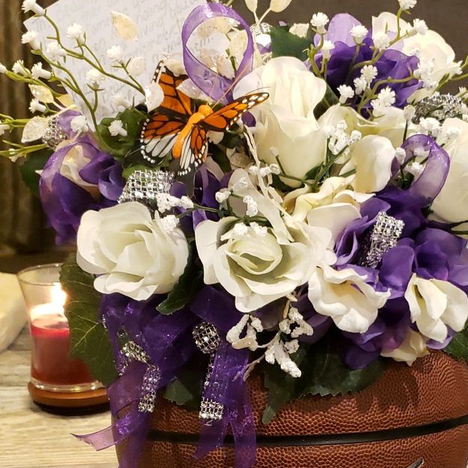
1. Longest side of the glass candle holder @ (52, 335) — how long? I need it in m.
0.124 m.
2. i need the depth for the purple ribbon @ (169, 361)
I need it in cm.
66.6 cm.
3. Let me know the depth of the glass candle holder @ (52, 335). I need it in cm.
100.1 cm.
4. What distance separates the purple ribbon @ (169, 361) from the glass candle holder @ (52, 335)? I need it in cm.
36.4 cm.
